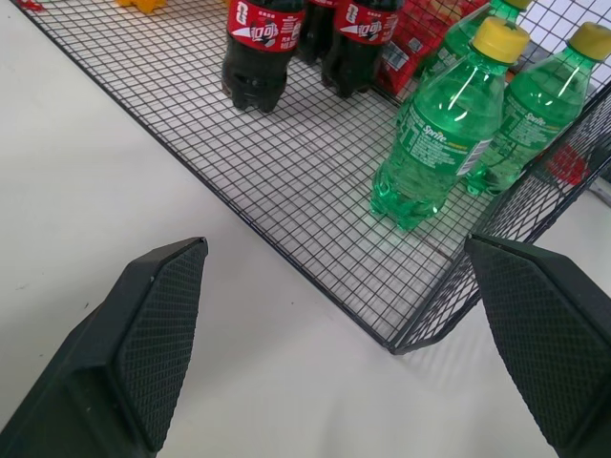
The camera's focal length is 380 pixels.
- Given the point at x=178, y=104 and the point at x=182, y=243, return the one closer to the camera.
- the point at x=182, y=243
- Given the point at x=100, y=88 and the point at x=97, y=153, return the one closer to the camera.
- the point at x=97, y=153
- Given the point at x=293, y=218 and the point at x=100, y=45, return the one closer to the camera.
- the point at x=293, y=218
